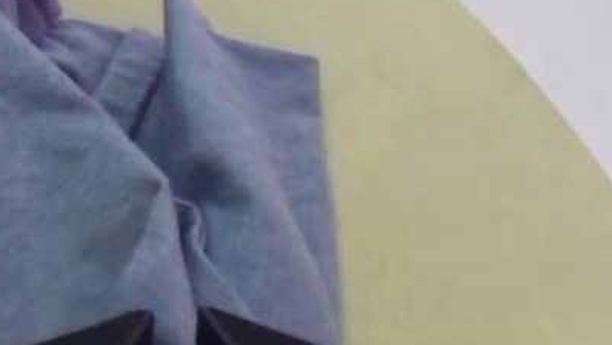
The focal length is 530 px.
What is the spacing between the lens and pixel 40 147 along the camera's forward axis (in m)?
0.137

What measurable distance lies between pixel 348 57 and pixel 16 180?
20.0 cm

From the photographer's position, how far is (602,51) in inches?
16.07

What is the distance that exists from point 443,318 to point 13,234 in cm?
17.7

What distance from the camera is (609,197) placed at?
1.151 feet

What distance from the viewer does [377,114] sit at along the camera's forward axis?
27.2cm

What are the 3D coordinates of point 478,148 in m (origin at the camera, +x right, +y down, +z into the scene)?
(0.102, -0.014, 0.298)

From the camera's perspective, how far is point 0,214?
0.125m

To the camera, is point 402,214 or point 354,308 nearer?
point 354,308

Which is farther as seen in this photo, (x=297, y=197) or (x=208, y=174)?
(x=297, y=197)

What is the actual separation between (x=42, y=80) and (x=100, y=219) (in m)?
0.049

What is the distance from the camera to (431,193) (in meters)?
0.259

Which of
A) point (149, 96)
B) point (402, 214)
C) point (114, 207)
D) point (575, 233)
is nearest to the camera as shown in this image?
point (114, 207)

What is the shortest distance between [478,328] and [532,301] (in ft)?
0.156

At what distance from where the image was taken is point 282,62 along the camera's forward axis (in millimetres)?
238

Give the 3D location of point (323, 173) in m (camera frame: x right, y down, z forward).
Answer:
(0.008, 0.000, 0.226)

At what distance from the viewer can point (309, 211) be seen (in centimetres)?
21.0

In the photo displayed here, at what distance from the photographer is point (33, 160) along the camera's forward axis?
134 mm

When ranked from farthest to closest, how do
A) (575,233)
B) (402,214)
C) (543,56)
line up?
1. (543,56)
2. (575,233)
3. (402,214)

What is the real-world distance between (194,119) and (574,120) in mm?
406

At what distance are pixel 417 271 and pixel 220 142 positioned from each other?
11.3 centimetres

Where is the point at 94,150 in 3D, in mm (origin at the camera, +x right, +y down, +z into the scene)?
(-59, -7, 140)

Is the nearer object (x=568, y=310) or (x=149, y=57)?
(x=149, y=57)
